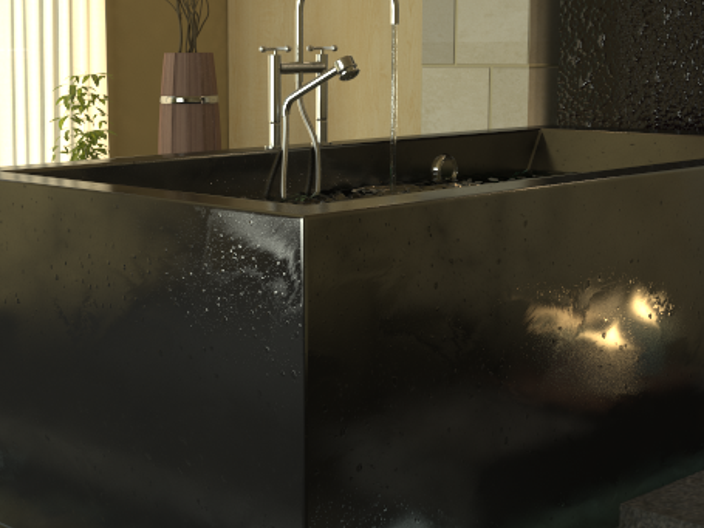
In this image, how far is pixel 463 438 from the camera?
2370 mm

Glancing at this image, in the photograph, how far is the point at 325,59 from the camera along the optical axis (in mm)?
3454

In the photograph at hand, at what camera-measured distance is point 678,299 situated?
2.84 meters

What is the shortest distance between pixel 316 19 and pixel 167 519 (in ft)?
12.1

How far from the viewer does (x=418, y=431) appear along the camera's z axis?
89.7 inches

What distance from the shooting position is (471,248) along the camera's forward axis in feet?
7.63

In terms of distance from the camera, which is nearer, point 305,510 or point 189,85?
point 305,510

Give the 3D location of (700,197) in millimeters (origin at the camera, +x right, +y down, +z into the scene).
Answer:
(700, -135, 2857)

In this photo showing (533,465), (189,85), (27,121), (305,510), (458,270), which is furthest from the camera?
(27,121)

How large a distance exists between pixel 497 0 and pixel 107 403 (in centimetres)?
269

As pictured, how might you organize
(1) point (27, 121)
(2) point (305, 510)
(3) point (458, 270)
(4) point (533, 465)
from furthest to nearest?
1. (1) point (27, 121)
2. (4) point (533, 465)
3. (3) point (458, 270)
4. (2) point (305, 510)

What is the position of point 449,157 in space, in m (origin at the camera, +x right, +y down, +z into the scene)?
(0.26, -0.29, 3.79)

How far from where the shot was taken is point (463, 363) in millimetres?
2346

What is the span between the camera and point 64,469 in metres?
2.54

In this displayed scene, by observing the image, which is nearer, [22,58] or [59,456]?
[59,456]

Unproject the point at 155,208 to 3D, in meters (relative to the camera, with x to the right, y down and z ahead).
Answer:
(-0.33, -0.09, 2.26)

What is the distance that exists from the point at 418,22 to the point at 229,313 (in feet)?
11.0

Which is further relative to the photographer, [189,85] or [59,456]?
[189,85]

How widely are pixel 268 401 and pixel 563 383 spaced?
68 cm

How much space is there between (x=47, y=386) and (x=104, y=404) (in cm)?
18

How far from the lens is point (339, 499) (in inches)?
84.8

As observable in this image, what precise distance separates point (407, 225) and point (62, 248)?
2.19 feet

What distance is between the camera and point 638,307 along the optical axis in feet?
8.96
